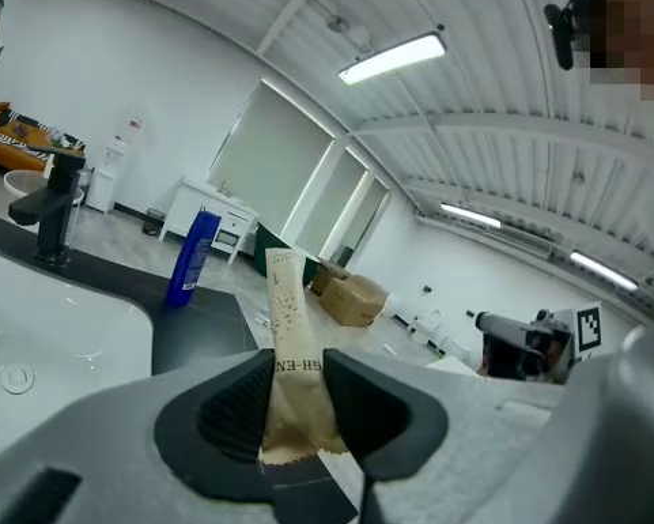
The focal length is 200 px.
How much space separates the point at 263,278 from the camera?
279.0 centimetres

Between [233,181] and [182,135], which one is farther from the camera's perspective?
[233,181]

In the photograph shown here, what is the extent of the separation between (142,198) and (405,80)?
351.4 cm

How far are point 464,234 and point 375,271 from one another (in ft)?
7.106

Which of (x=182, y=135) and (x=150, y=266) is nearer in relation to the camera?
(x=150, y=266)

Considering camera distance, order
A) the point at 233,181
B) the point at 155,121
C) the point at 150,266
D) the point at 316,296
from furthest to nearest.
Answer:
1. the point at 316,296
2. the point at 233,181
3. the point at 155,121
4. the point at 150,266

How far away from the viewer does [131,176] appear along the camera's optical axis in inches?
69.76

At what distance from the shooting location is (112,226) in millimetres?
1480

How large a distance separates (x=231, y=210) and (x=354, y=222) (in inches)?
104.81

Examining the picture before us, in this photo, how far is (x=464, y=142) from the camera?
219.1 centimetres

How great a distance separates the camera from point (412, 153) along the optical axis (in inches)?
123.25

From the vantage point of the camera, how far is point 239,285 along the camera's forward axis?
2.224m

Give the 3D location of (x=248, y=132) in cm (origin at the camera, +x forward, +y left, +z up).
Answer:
(244.1, 107.9, 183.5)

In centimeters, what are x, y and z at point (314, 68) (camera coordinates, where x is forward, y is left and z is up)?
(205.8, 8.1, 253.5)

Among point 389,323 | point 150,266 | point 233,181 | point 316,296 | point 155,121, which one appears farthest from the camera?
point 389,323

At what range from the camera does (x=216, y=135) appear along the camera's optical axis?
2.205 m

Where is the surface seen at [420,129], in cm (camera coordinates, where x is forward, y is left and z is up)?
(221.1, -121.8, 161.8)

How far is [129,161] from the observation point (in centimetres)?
168.6

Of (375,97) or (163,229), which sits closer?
(163,229)

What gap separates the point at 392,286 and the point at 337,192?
273.9 centimetres

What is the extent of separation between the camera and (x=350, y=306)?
2.803 m

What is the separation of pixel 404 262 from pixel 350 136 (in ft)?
10.493

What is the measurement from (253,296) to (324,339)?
91.5cm
